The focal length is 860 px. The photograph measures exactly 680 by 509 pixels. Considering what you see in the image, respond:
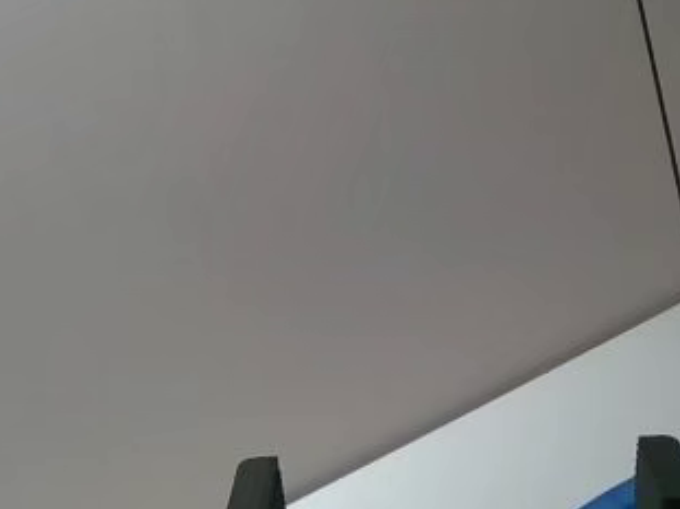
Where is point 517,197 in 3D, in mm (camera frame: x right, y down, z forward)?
(127, -41, 606)

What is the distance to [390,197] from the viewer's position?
576mm

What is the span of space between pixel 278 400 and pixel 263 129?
0.181 meters

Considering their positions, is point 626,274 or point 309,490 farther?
point 626,274

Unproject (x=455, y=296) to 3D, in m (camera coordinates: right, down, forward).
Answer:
(0.083, 0.029, 0.611)

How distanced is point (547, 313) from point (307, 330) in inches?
7.28

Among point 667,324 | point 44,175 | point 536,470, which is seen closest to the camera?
point 44,175

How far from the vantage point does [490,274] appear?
2.015 ft

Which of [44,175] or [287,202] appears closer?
[44,175]

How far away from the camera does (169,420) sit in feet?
1.862

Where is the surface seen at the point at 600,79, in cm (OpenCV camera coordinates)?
(18.8, -12.6, 60.3)

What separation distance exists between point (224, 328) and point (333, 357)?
0.256 feet

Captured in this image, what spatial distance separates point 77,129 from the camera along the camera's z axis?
507mm

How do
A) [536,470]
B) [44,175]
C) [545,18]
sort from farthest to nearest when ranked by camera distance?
[545,18] → [536,470] → [44,175]

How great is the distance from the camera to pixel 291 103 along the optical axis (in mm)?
540

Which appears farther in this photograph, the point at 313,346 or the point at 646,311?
the point at 646,311

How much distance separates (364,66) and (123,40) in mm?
148

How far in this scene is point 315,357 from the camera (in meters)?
0.588

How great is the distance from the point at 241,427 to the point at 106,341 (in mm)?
107

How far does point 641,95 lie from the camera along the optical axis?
61.7 cm

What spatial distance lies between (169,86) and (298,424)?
9.48 inches

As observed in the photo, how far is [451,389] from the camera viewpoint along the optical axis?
2.061 ft

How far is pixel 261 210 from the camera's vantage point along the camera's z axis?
1.810 ft
